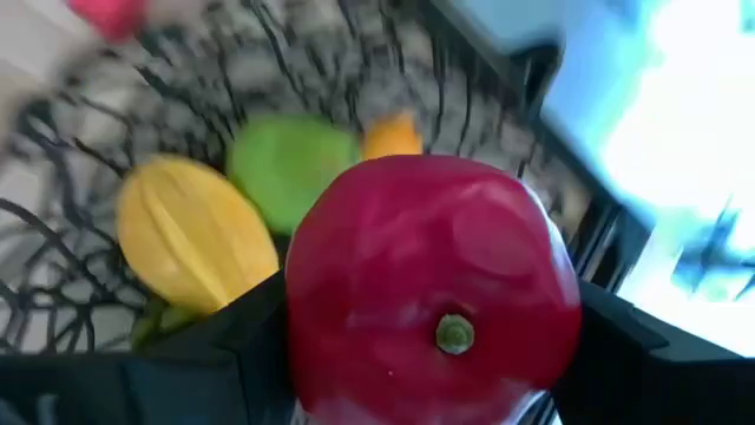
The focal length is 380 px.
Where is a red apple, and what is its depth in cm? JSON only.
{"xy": [431, 289], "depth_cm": 6.6}
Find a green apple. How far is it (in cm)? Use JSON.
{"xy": [289, 171], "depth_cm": 20.7}
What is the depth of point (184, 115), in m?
0.249
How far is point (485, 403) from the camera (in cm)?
6.8
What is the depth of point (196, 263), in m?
0.195
